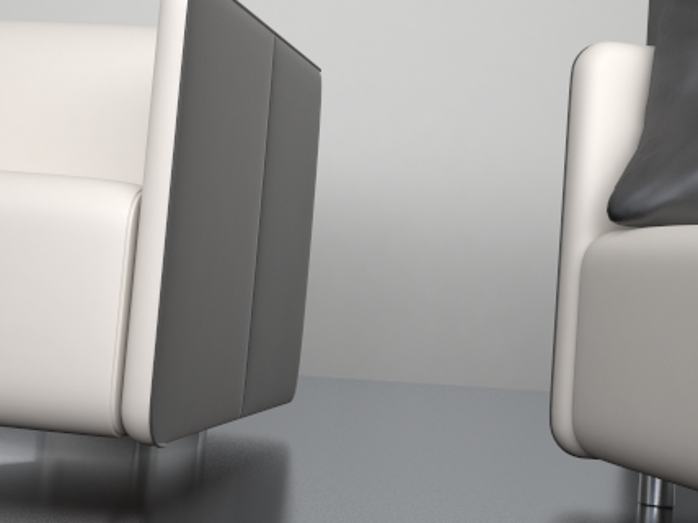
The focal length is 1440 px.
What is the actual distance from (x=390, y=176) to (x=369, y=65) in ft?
1.07

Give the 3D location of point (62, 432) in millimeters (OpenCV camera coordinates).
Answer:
(-365, 216, 1860)

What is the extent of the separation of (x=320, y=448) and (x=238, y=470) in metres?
0.35

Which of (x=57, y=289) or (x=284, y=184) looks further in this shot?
(x=284, y=184)

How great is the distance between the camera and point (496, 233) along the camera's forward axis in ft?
13.8

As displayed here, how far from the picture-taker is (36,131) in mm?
2446

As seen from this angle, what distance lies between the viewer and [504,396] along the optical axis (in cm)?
389

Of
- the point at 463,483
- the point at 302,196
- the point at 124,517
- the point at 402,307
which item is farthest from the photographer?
the point at 402,307

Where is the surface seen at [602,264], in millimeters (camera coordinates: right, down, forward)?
(348, 3, 1988)

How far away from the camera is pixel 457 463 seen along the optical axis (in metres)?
2.33

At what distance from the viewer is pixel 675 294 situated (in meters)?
1.79

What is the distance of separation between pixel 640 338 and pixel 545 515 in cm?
26

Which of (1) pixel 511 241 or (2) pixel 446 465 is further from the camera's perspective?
(1) pixel 511 241

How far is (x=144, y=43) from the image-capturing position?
249 cm

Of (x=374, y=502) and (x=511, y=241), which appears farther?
(x=511, y=241)

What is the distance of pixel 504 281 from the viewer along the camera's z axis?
422cm

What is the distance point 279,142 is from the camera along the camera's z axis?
7.63 feet

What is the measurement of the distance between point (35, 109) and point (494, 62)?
203 centimetres

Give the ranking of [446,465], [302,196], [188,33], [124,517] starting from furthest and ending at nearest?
1. [302,196]
2. [446,465]
3. [188,33]
4. [124,517]

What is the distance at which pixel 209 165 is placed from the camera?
1.93 m

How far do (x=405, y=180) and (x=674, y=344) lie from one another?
7.85ft

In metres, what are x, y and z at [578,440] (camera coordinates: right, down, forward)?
(0.32, 0.25, 2.05)

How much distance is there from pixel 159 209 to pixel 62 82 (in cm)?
76
